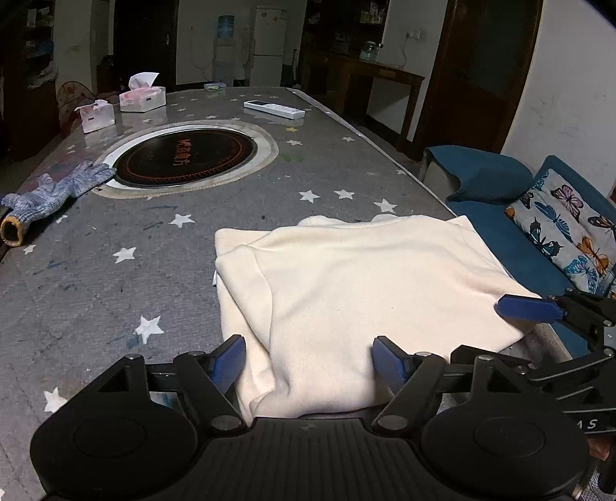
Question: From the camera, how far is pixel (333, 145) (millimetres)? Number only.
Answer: 458

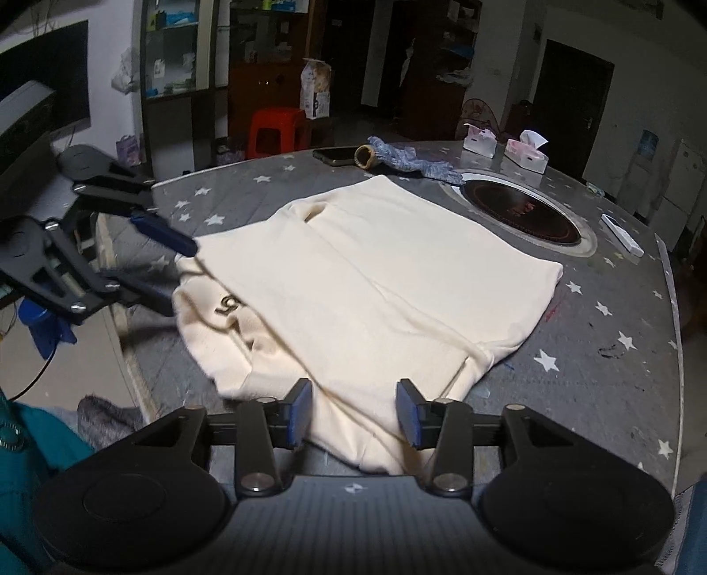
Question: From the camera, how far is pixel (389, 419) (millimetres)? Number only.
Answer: 171

